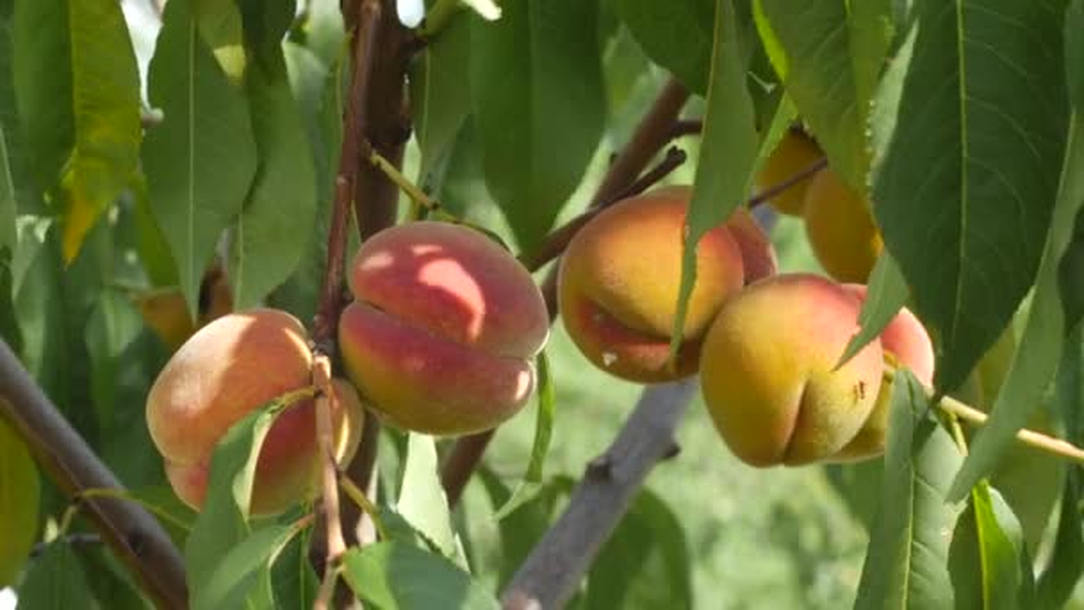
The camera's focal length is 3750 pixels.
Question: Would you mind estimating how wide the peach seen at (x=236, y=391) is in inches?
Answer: 2.4 in

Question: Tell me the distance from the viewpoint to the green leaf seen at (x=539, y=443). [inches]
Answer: 48.5 in

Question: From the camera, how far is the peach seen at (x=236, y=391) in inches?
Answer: 42.9 in

